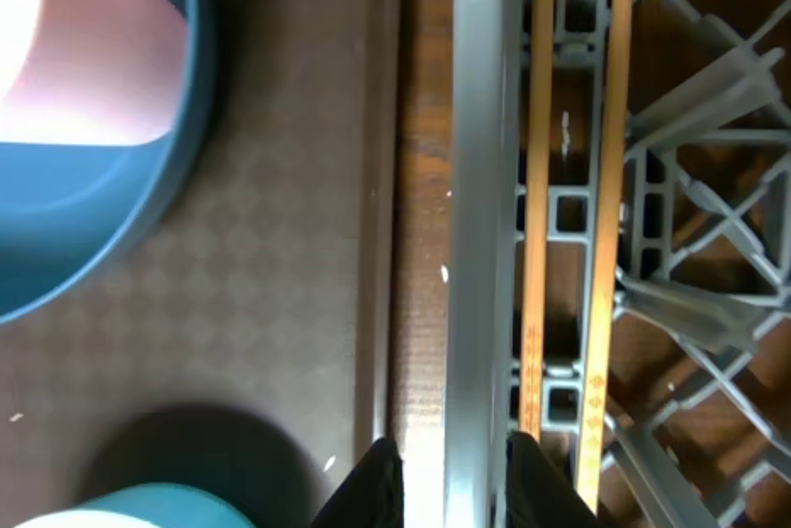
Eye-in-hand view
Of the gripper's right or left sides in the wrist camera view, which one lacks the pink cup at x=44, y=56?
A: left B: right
B

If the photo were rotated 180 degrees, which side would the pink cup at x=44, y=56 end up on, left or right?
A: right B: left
A

